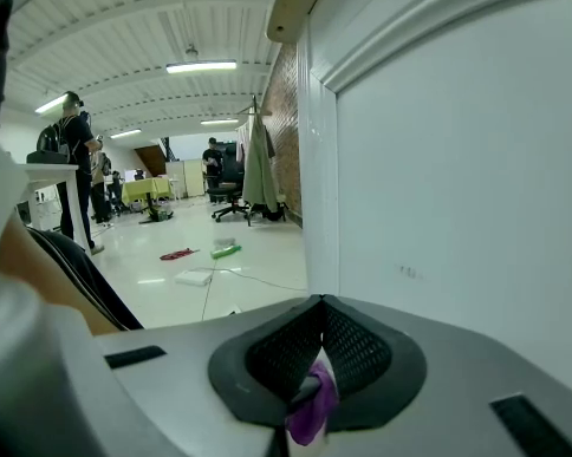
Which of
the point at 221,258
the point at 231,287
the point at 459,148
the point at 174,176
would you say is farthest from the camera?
the point at 174,176

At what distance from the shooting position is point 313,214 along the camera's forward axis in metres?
0.215

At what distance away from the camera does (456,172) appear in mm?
51

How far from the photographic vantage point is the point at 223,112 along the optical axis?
461.1 centimetres

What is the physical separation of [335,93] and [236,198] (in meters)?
2.764

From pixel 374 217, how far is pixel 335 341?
3.26 inches

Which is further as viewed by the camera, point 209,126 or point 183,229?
point 209,126

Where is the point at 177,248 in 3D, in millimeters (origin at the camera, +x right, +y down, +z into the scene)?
(-1004, 198, 1602)

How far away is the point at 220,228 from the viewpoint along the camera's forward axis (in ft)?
7.235

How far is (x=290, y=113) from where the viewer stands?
70.38 inches

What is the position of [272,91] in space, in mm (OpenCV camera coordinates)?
(-322, -2309, 2574)

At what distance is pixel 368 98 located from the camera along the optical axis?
0.300 ft

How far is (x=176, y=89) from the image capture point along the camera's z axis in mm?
3288

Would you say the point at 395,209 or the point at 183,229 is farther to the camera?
the point at 183,229

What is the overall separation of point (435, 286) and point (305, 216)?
7.43 inches

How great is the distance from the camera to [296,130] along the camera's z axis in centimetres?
167.6

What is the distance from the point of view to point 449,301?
0.062m

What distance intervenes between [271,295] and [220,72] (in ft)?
13.944

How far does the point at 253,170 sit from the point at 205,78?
320.5cm

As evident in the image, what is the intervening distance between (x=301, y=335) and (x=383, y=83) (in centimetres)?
15.5

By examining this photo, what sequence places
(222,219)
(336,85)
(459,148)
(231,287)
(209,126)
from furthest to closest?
(209,126), (222,219), (231,287), (336,85), (459,148)

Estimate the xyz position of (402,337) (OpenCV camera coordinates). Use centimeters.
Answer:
(4.6, 4.7, 5.9)

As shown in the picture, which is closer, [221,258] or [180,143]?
[221,258]
